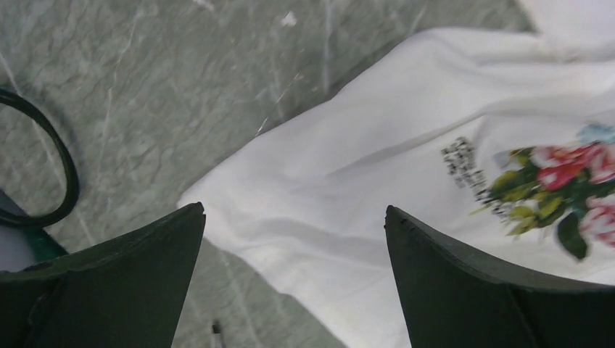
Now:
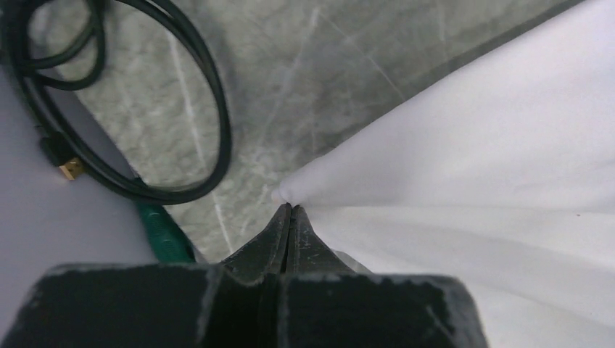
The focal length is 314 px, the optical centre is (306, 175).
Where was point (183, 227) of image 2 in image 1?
[61, 242]
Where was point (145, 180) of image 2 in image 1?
[28, 213]
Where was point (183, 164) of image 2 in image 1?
[52, 195]
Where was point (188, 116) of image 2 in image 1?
[51, 162]
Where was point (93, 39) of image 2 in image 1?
out of view
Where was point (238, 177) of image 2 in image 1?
[90, 196]
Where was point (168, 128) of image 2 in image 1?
[39, 172]
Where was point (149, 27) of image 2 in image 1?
[17, 113]
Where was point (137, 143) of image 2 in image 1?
[19, 187]
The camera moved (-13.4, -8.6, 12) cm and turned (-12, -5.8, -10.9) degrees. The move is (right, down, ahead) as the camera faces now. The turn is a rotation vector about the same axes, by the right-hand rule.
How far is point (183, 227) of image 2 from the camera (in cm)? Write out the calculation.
Match in image 1: (61, 242)
Lens distortion: small
With the camera's turn undone = (61, 242) rotated by (12, 5.8, 10.9) degrees = (108, 133)
Shift in y = 133 - 227 = -94 px
Pixels from centre = 133 - 175 = -42 px
Depth = (focal length * move down - pixels from centre * move ahead) / shift = (314 * (-8.6) - (-42) * 12) / (-94) = (-2700.4 - (-504)) / (-94) = -2196.4 / (-94) = 23.4 cm
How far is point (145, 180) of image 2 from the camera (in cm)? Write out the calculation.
Match in image 1: (28, 213)
Lens distortion: small
With the camera's turn undone = (28, 213) rotated by (12, 5.8, 10.9) degrees = (81, 100)
Shift in y = 100 - 180 = -80 px
Pixels from centre = 100 - 175 = -75 px
Depth = (focal length * move down - pixels from centre * move ahead) / shift = (314 * (-8.6) - (-75) * 12) / (-80) = (-2700.4 - (-900)) / (-80) = -1800.4 / (-80) = 22.5 cm
